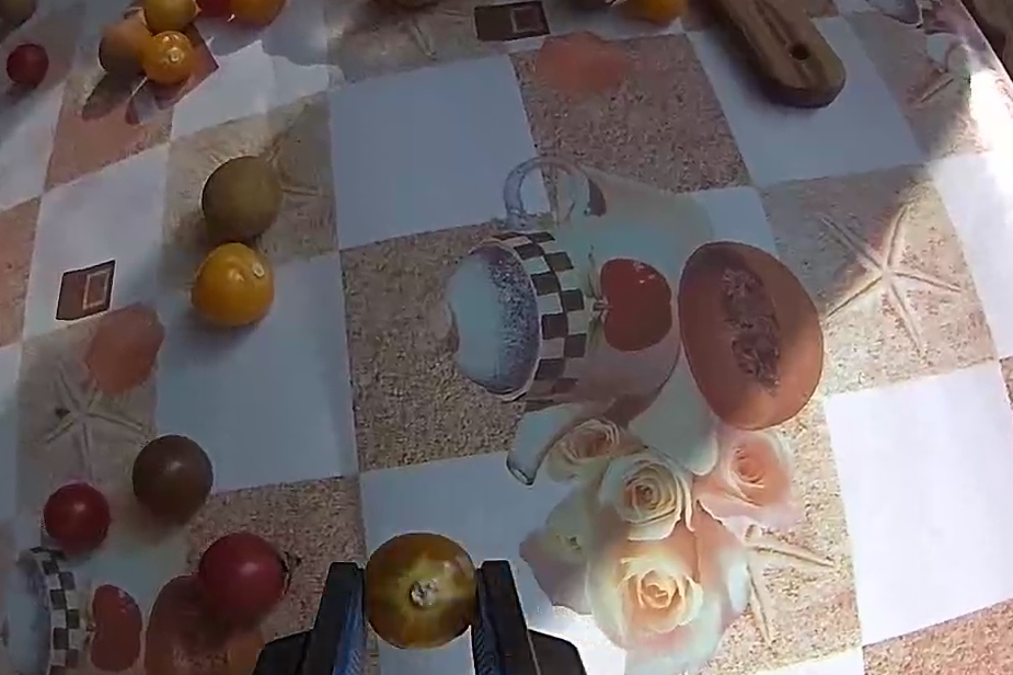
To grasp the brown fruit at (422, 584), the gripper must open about 18 mm.
